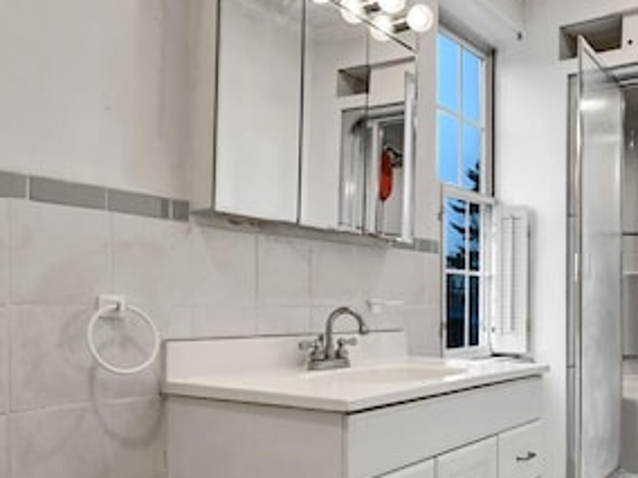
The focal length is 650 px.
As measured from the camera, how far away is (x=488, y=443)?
1659 mm

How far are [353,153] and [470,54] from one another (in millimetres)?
1485

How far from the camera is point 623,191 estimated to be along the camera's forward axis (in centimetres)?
347

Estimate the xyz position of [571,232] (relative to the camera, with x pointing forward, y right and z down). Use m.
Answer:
(2.90, 1.19, -0.03)

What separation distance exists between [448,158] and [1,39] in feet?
6.55

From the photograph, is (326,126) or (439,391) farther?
(326,126)

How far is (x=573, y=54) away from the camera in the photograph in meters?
3.14

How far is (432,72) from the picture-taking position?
2519 millimetres

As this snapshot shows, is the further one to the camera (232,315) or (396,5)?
(396,5)

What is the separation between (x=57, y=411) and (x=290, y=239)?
780 mm

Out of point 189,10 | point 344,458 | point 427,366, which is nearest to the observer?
point 344,458

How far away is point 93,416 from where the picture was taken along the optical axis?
56.9 inches

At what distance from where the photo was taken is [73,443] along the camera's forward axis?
55.5 inches

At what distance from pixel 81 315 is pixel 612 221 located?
2465mm

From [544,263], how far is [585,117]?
71cm

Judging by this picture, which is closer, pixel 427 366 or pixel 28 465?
pixel 28 465

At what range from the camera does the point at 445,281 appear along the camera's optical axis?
9.09ft

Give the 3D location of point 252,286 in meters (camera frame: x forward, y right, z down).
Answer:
(1.79, -0.17, 0.13)

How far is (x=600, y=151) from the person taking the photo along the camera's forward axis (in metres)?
2.85

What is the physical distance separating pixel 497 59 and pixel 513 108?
0.29m

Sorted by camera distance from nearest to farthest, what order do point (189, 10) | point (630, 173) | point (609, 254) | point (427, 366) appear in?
point (189, 10), point (427, 366), point (609, 254), point (630, 173)

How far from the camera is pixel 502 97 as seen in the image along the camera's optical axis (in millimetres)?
3255

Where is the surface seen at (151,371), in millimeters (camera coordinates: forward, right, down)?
(1551, -375, 314)
